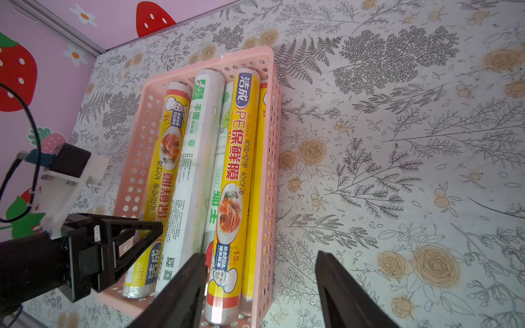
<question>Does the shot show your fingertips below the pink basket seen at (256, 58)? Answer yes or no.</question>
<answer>Yes.</answer>
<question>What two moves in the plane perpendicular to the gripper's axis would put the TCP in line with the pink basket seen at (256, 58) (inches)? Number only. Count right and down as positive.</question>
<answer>[-0.3, -3.7]</answer>
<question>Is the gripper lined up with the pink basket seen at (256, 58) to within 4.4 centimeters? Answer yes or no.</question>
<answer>No.</answer>
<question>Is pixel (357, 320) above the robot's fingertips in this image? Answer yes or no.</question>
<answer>No.</answer>
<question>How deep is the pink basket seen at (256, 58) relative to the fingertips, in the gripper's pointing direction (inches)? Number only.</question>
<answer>9.4</answer>
